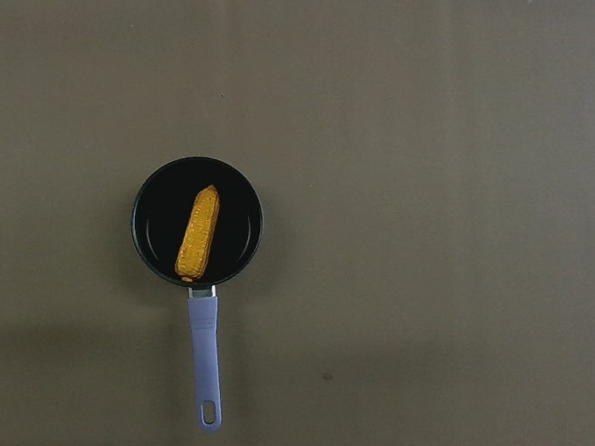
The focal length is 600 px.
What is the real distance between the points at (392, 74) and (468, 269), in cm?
31.3
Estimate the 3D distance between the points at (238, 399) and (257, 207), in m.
0.272
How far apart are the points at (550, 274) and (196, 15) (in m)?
0.649
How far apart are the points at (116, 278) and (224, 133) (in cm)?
26.5
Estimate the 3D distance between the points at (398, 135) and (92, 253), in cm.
48.2
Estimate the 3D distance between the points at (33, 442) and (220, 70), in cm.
59.5
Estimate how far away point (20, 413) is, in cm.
84.0
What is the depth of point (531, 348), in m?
0.855
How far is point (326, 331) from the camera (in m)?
0.859
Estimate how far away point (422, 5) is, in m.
0.928
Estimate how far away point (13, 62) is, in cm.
90.4
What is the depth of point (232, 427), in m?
0.842
